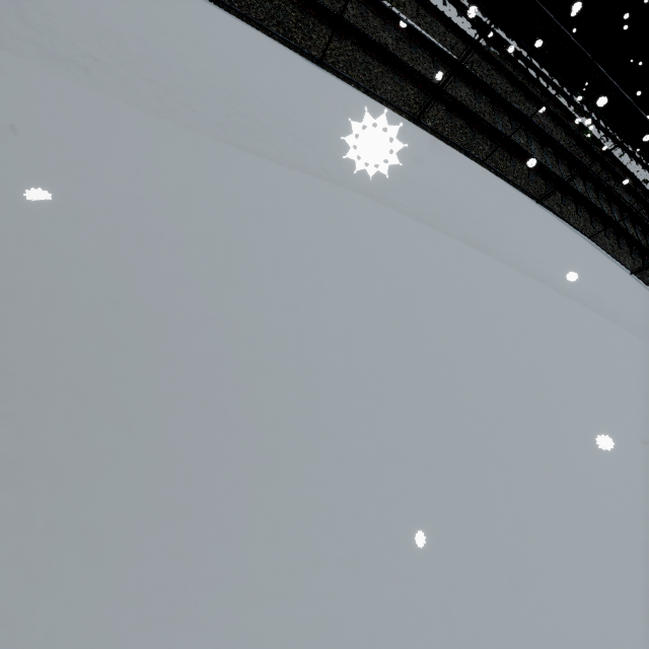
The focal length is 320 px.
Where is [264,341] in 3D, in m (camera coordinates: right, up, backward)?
(-0.48, -0.13, -2.56)

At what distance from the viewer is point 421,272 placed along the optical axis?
394cm

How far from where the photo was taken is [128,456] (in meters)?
1.86

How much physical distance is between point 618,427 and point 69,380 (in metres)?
6.51

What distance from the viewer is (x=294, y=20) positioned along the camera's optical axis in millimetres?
5137

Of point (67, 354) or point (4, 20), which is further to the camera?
point (4, 20)

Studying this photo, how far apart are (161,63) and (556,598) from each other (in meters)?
6.51

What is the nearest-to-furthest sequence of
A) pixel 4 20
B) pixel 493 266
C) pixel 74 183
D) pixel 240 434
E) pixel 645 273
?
pixel 240 434
pixel 74 183
pixel 4 20
pixel 493 266
pixel 645 273

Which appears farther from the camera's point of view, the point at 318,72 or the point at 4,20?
the point at 318,72

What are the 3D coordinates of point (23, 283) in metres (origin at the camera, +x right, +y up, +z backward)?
(-1.82, 0.25, -1.97)

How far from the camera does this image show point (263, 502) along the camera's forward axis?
2094mm

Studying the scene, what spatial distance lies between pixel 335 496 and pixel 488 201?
20.1 feet

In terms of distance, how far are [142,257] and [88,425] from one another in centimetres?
119

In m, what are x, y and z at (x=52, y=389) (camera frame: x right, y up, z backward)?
(-1.52, -0.37, -1.82)

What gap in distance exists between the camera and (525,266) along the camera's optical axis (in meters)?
5.95

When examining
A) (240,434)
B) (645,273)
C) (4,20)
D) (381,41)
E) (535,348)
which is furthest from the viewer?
(645,273)

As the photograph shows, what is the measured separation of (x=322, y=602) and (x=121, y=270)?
101 inches

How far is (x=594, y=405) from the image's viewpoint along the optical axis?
466cm

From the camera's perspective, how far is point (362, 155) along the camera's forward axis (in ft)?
3.13

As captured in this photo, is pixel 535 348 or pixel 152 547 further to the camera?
pixel 535 348

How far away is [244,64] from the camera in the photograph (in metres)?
4.23

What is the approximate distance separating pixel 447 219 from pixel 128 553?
18.1 feet

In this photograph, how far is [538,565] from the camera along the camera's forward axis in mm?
2963
